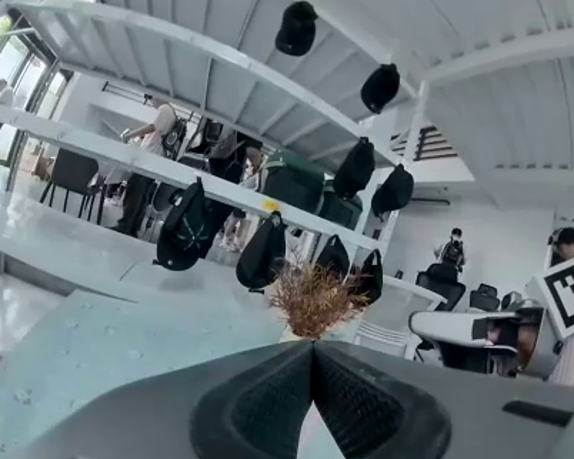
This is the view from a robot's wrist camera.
**Question:** Roughly how far is the spot at pixel (427, 248) from the spot at pixel (276, 143) in the actual scene in metres? Number only.
**Answer:** 3.98

**Question:** Compute the depth of the spot at pixel (454, 166) in camera coordinates. Measure in metres. Number only.
**Answer:** 3.01

**Question:** What's the depth to the spot at pixel (427, 248) in metres? Number only.
**Answer:** 3.84

